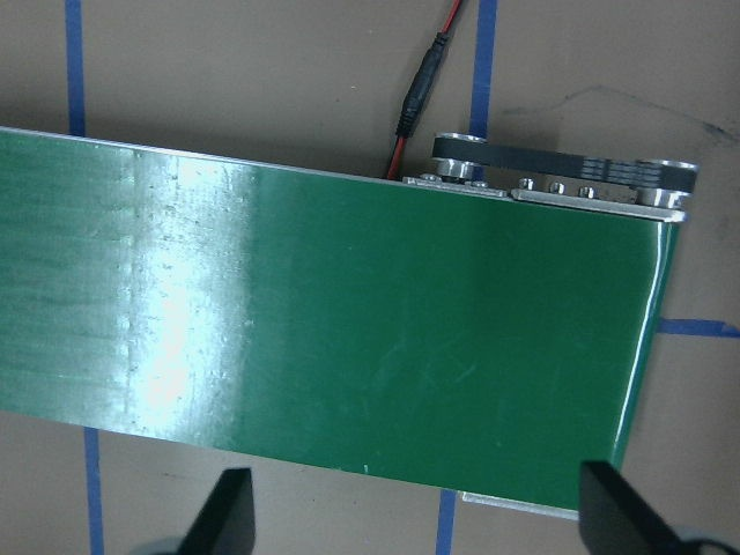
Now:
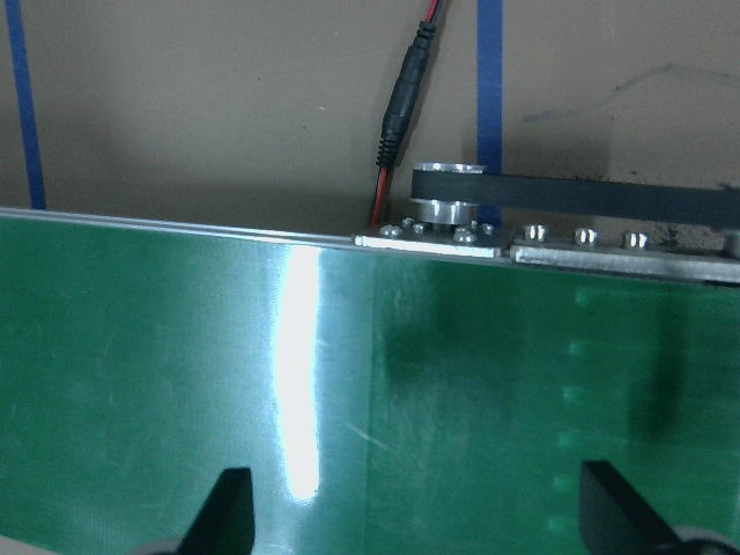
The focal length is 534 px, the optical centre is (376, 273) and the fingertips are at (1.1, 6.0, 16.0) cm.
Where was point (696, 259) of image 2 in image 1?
[622, 203]
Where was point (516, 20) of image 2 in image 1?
[503, 41]
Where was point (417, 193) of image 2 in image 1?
[439, 154]
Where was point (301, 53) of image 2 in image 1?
[340, 43]
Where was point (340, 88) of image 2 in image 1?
[370, 73]
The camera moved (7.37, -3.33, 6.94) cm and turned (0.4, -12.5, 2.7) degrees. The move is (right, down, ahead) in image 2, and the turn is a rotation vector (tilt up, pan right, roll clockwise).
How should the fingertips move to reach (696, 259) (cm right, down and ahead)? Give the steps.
In image 1: (622, 203)
Lens distortion: small
Corrected for the turn = (622, 203) rotated by (-0.4, 12.5, -2.7) degrees = (777, 181)
Parallax in x = 777 − 696 = 81 px
Pixels from centre = 777 − 376 = 401 px
Depth = (focal length × move right − pixels from centre × move ahead) ÷ parallax = (534 × 7.37 − 401 × 6.94) ÷ 81 = (3935.58 − 2782.94) ÷ 81 = 1152.64 ÷ 81 = 14.2 cm
Right of the camera = (x − centre x) × depth ÷ focal length = (696 − 376) × 14.2 ÷ 534 = 8.5 cm
Down from the camera = (y − centre y) × depth ÷ focal length = (259 − 273) × 14.2 ÷ 534 = -0.4 cm
From the fingertips = (right, down, depth) − fingertips = (8.5, -0.4, 14.2) − (1.1, 6.0, 16.0) = (7.4, -6.4, -1.8) cm
Between the fingers? no
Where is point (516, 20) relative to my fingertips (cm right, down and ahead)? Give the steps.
In image 1: (503, 41)
Lens distortion: small
Corrected for the turn = (503, 41) rotated by (-0.4, 12.5, -2.7) degrees = (622, 18)
Parallax in x = 622 − 516 = 106 px
Pixels from centre = 622 − 376 = 246 px
Depth = (focal length × move right − pixels from centre × move ahead) ÷ parallax = (534 × 7.37 − 246 × 6.94) ÷ 106 = (3935.58 − 1707.24) ÷ 106 = 2228.34 ÷ 106 = 21.0 cm
Right of the camera = (x − centre x) × depth ÷ focal length = (516 − 376) × 21.0 ÷ 534 = 5.5 cm
Down from the camera = (y − centre y) × depth ÷ focal length = (20 − 273) × 21.0 ÷ 534 = -9.9 cm
From the fingertips = (right, down, depth) − fingertips = (5.5, -9.9, 21.0) − (1.1, 6.0, 16.0) = (4.4, -15.9, 5.0) cm
Between the fingers? no
